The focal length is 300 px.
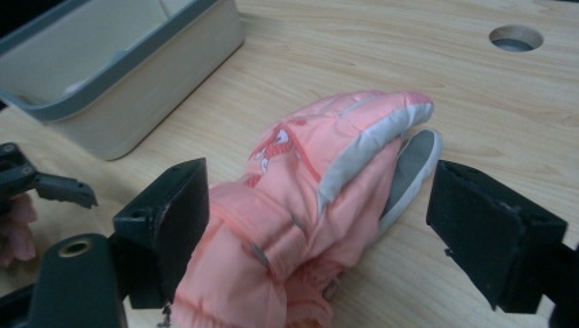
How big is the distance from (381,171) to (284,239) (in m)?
0.077

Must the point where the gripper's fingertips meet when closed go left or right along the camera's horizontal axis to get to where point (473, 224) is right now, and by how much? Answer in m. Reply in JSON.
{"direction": "right", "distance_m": 0.039}

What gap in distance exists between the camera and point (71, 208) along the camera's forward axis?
0.291 m

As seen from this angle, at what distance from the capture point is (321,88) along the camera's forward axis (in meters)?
0.330

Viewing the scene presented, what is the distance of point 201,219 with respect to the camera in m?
0.090

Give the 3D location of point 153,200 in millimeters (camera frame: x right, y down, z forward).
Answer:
(-32, 9, 70)

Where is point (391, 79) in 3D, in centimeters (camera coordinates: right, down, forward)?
(11.0, -9.0, 31.9)

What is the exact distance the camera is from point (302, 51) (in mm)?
376

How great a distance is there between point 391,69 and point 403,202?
17.8 cm

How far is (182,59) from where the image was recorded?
327mm

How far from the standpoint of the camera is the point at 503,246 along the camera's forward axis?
67 millimetres

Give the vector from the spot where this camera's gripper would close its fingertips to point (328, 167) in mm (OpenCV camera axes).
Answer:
(13, -4, 52)

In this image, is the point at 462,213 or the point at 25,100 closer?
the point at 462,213

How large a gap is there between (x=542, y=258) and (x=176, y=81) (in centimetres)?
34.5

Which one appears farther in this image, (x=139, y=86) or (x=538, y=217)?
(x=139, y=86)

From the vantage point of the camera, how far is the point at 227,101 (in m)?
0.343

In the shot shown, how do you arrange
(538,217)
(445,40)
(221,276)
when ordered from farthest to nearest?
1. (445,40)
2. (221,276)
3. (538,217)

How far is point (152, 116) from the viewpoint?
324mm

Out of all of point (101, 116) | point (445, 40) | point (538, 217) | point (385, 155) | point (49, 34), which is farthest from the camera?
point (49, 34)

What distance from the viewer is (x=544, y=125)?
0.837 ft

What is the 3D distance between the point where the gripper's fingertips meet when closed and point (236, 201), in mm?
56

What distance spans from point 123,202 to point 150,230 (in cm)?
25.6

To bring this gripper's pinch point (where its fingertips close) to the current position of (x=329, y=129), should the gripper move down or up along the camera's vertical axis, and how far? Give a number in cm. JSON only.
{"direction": "up", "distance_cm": 2.7}

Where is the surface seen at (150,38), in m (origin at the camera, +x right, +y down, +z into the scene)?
(-0.133, -0.120, 0.284)

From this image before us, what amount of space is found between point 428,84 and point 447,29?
0.102 m

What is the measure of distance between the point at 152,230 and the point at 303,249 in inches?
4.03

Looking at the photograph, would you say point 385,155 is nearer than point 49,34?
Yes
